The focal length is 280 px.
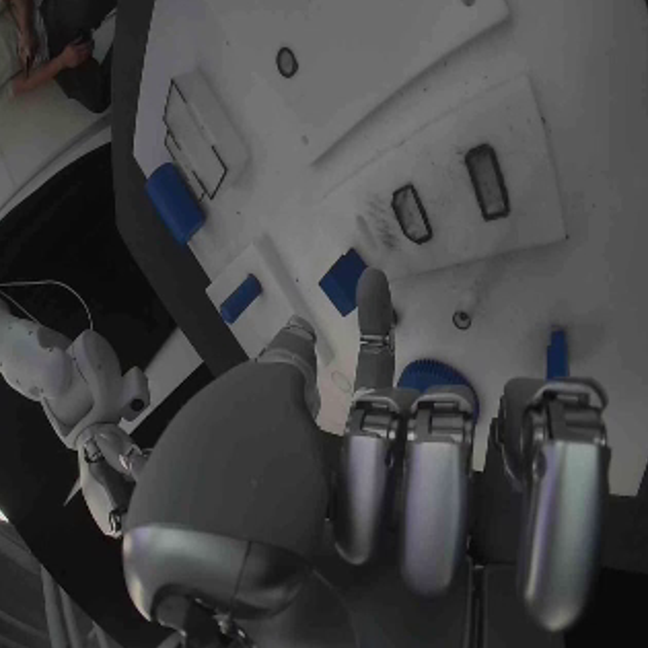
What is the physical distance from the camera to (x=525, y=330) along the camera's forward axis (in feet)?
0.407

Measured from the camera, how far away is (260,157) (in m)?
0.177

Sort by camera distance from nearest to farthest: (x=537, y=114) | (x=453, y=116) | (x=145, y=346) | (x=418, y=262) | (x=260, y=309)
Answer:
(x=537, y=114) < (x=453, y=116) < (x=418, y=262) < (x=260, y=309) < (x=145, y=346)

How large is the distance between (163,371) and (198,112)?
1658 mm

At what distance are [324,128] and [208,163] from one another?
0.317 ft

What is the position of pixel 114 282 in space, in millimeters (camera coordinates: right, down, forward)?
(-1190, -217, 1347)

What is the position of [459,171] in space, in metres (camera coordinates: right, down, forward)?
(0.054, -0.050, 0.100)

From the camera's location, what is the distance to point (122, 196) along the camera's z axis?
410 mm

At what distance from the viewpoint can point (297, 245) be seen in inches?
8.11

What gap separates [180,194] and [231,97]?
0.357 feet

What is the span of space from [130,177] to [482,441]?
0.508 metres

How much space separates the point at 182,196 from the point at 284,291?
5.00 inches

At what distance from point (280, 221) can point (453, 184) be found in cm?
12.9

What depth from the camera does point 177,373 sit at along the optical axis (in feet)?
5.193

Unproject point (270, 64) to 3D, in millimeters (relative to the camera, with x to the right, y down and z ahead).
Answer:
(-27, -107, 122)

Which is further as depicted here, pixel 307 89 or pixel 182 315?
pixel 182 315

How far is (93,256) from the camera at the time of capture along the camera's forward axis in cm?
126.1

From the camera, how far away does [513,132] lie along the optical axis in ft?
0.258

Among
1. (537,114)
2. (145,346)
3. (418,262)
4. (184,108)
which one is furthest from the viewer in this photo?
(145,346)

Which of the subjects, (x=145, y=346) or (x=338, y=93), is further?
(x=145, y=346)

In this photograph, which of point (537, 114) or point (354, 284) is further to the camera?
point (354, 284)

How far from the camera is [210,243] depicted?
0.287 metres

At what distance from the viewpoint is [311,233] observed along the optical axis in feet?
0.622
